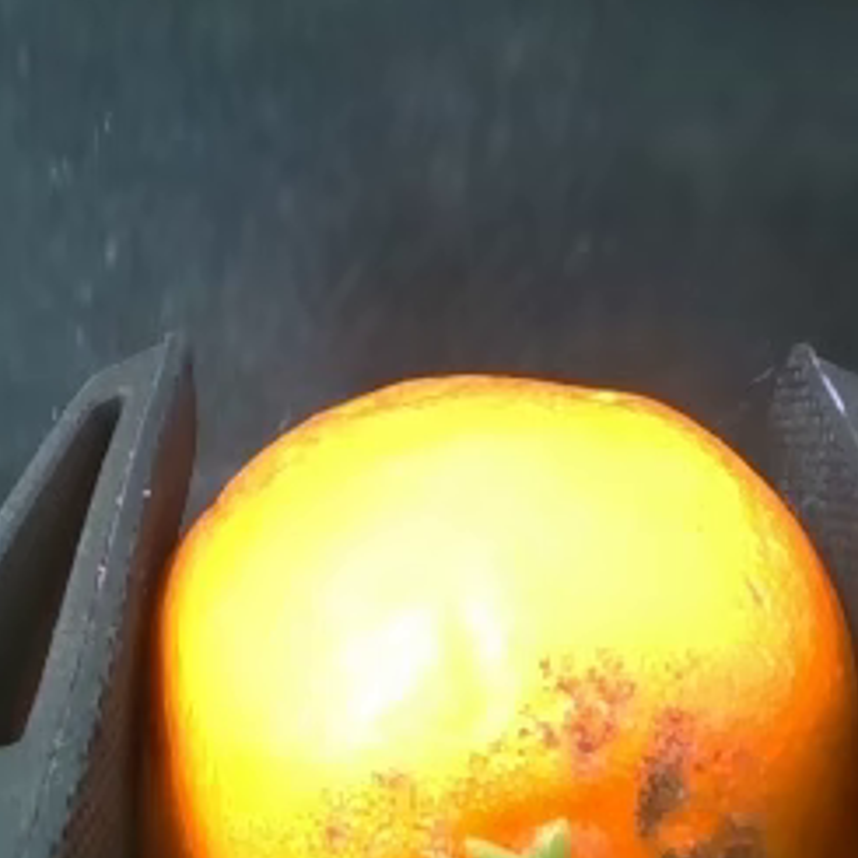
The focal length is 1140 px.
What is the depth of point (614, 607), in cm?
9.0
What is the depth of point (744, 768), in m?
0.089
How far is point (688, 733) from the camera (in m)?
0.088
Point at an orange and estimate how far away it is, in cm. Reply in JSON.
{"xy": [499, 831], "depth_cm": 8.3}
